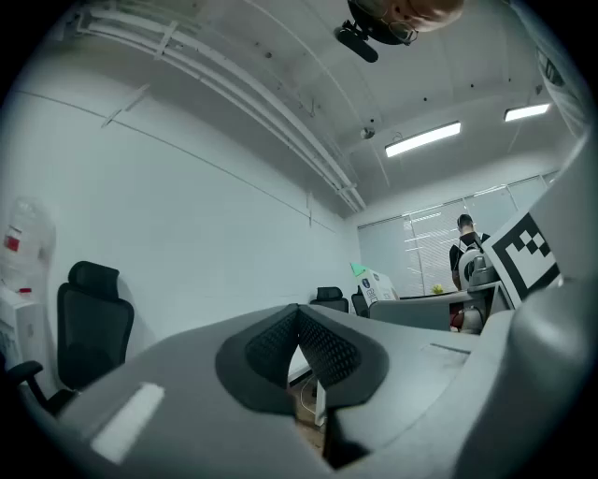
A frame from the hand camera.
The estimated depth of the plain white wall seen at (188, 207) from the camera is 35 in.
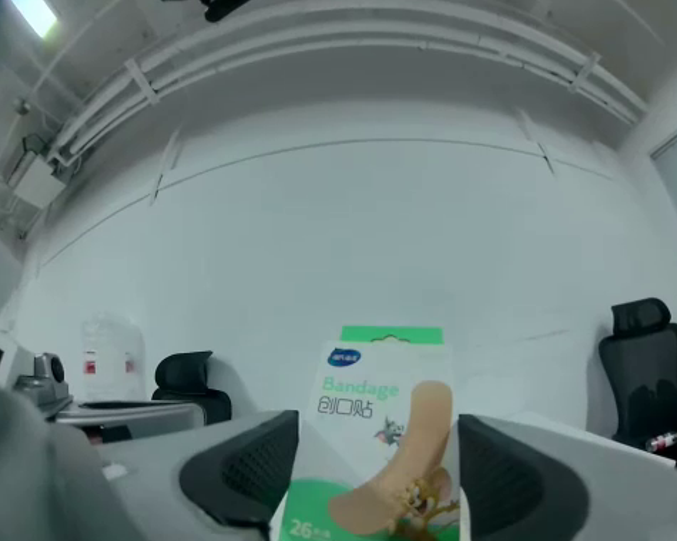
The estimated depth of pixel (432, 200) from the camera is 37 in.
